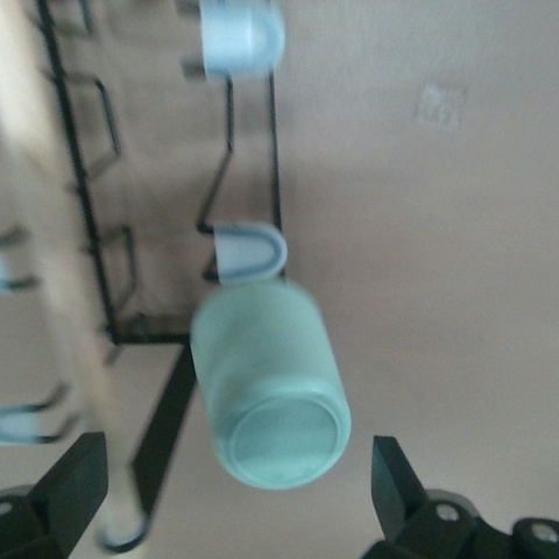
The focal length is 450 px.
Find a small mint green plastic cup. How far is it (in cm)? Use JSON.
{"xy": [266, 369], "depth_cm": 18.3}
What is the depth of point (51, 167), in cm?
15.9
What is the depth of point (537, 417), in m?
0.356
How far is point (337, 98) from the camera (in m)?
0.274
